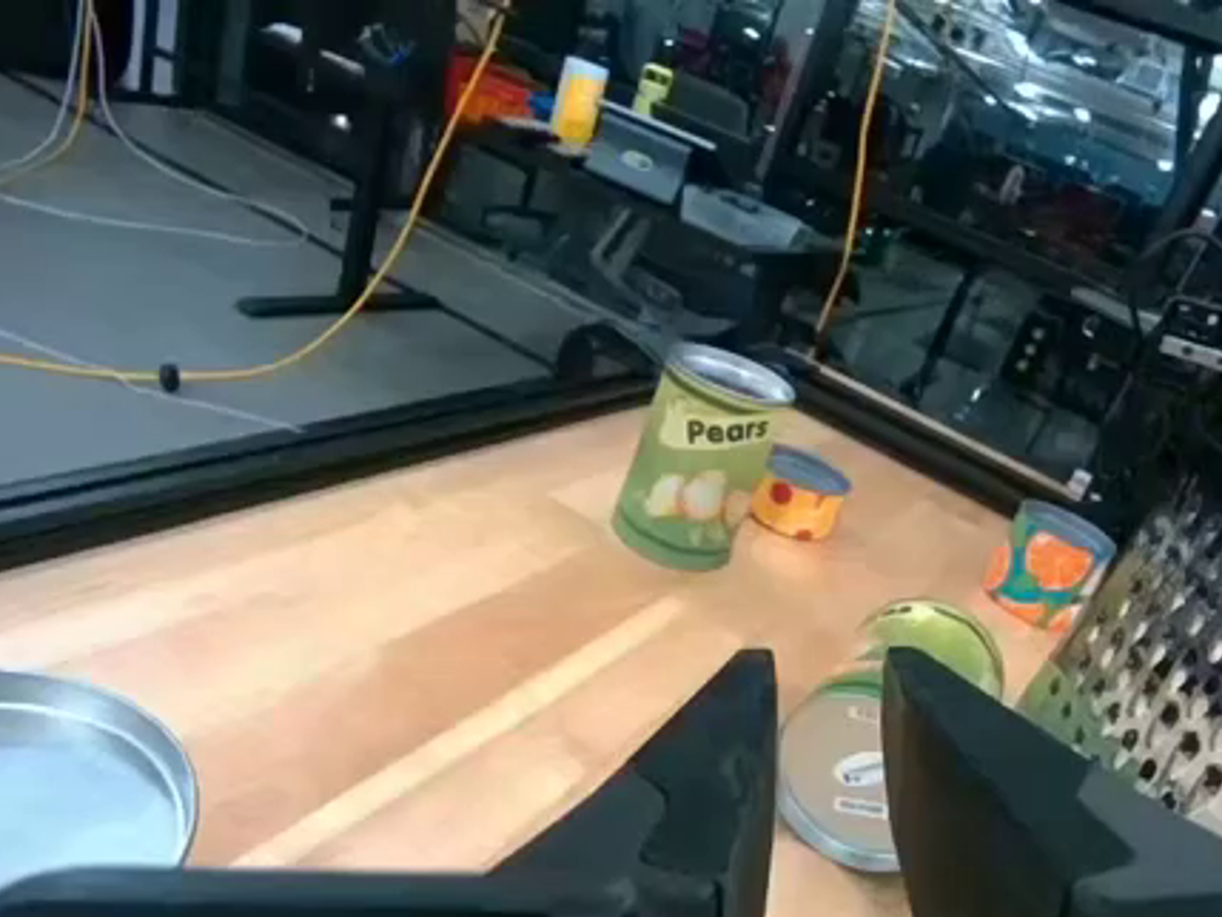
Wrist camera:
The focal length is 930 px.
narrower than 1.7 inches, the green can near (719, 400)? Format: JSON

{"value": false}

The green can near (719, 400), length end to end? (Unit: inches) Roughly is fine. Format: JSON

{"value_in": 4}

I'd like the distance from the camera to the green can near (719, 400). (Unit: inches) Roughly is fine. Format: JSON

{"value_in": 17}

